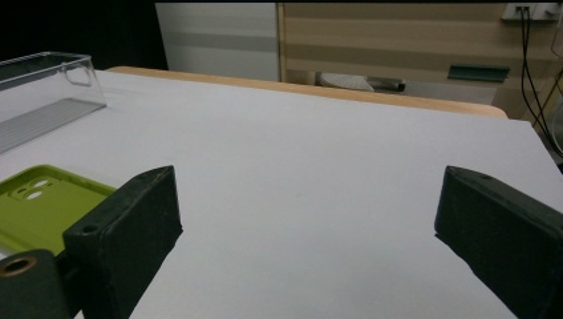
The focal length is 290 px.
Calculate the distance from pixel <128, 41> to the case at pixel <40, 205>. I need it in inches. 55.1
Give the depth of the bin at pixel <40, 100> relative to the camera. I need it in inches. 14.0
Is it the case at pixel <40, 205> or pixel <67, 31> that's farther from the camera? pixel <67, 31>
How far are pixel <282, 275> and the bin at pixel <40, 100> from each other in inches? 14.8
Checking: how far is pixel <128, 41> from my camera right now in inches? 54.8
